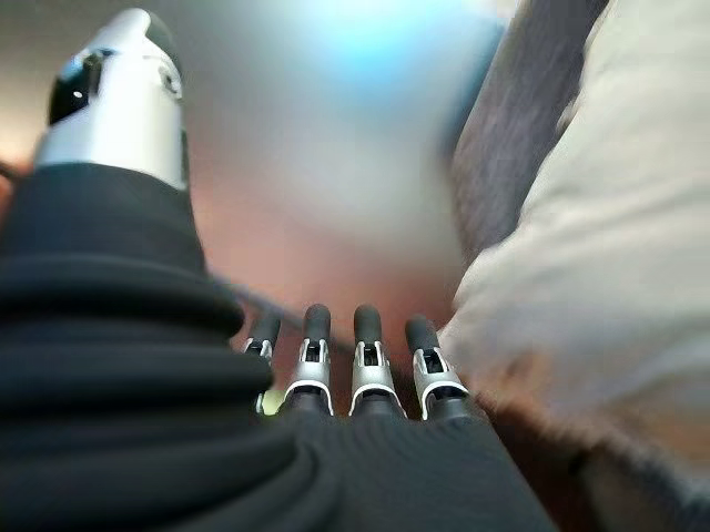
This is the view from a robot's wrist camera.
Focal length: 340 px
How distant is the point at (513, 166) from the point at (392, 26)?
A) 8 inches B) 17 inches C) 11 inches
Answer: B
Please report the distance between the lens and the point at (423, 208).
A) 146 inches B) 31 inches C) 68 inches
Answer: B
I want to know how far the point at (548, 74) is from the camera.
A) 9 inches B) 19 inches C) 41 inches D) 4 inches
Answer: B
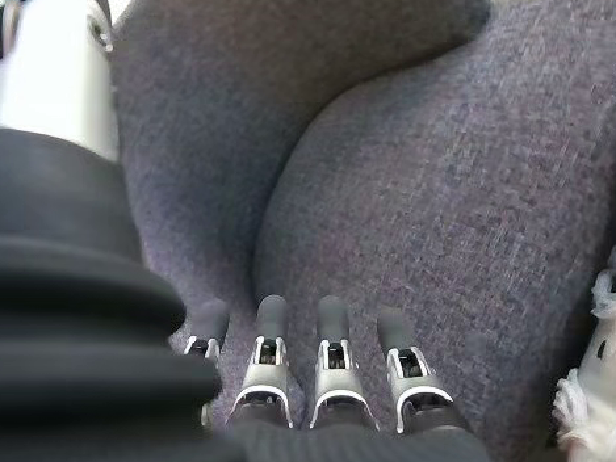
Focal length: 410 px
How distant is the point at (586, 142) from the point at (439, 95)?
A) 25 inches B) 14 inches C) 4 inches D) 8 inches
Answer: D
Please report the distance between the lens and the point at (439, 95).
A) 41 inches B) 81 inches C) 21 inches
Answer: C
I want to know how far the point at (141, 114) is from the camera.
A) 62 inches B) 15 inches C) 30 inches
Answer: C
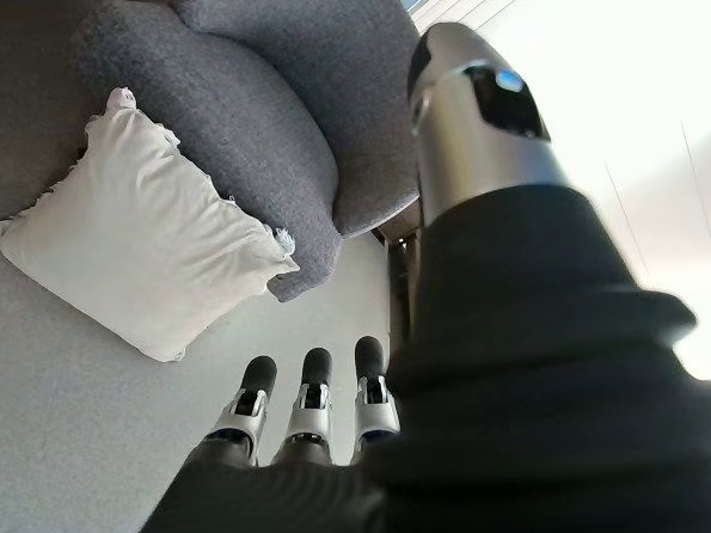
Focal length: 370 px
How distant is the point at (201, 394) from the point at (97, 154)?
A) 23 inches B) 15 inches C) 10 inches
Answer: A
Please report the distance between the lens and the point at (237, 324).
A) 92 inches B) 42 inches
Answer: B
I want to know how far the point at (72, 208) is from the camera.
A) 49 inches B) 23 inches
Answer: B
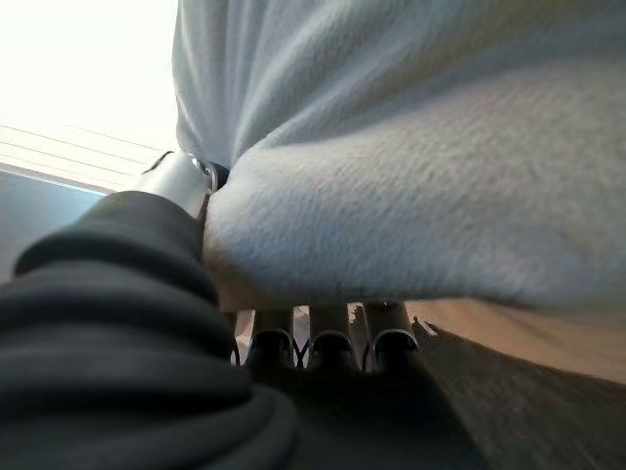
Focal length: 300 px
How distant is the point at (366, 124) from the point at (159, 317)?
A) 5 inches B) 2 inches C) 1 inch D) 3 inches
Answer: B
